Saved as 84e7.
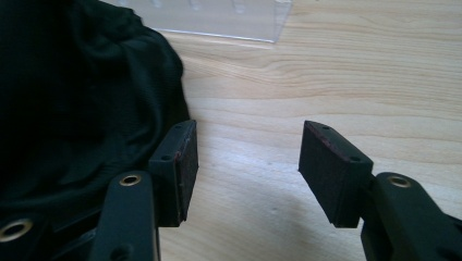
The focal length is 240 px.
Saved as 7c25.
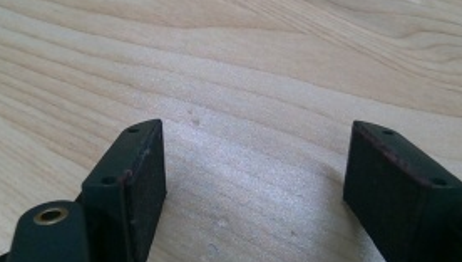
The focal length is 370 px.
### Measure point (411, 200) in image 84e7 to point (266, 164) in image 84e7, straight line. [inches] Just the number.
3.4

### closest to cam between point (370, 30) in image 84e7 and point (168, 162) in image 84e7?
point (168, 162) in image 84e7

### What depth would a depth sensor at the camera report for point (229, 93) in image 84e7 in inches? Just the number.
7.0

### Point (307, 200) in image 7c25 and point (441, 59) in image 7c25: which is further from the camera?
point (441, 59) in image 7c25

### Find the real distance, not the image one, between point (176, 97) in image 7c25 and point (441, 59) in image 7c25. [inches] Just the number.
3.9

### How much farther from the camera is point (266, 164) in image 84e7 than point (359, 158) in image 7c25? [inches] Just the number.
2.1

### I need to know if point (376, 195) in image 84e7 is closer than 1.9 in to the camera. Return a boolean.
false

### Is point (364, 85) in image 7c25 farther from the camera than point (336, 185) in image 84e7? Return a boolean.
true

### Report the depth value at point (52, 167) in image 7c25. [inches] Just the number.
4.5

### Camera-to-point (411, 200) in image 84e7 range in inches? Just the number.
2.4

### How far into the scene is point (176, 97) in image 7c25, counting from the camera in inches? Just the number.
5.0

